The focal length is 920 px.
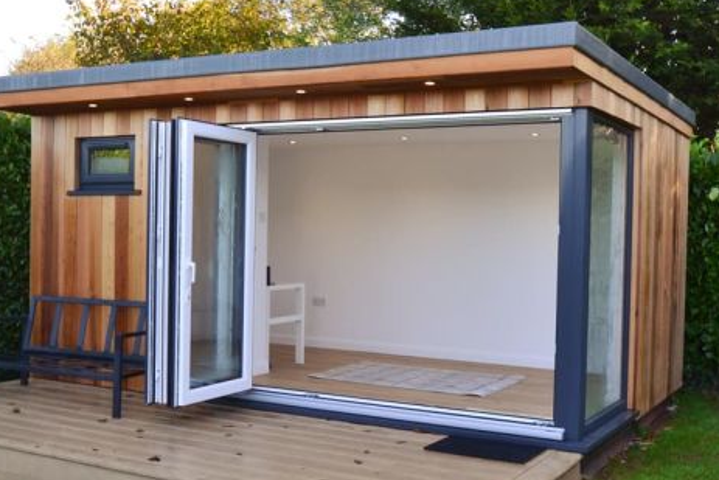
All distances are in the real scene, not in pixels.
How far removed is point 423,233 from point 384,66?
14.0ft

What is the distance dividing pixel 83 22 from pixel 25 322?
1407 centimetres

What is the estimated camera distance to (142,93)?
5771 mm

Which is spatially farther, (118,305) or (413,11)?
(413,11)

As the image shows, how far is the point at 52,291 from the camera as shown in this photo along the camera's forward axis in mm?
6540

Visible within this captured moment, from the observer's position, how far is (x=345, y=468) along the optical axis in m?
4.38

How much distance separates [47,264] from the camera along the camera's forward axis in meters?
6.57

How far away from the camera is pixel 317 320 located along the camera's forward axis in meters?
9.49

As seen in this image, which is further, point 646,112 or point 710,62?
point 710,62

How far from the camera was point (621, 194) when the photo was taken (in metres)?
5.59

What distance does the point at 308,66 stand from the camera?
16.6 feet

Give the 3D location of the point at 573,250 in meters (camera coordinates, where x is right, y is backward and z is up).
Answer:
(1.11, -4.79, -0.06)

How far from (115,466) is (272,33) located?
1713cm

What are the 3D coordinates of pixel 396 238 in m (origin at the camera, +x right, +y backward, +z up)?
(0.37, -9.14, 0.01)

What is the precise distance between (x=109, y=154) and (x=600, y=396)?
11.8 ft

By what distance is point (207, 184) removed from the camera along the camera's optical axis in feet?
17.7

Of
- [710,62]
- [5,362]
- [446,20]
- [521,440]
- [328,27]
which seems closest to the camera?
[521,440]

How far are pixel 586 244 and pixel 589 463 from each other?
121cm

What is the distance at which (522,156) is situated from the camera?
842 centimetres

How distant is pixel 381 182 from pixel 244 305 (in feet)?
12.4

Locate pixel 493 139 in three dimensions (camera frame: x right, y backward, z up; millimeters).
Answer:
(1199, -8298, 905)

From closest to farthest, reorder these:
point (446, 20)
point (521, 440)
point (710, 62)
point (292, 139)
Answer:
1. point (521, 440)
2. point (292, 139)
3. point (710, 62)
4. point (446, 20)

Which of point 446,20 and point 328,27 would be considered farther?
point 328,27
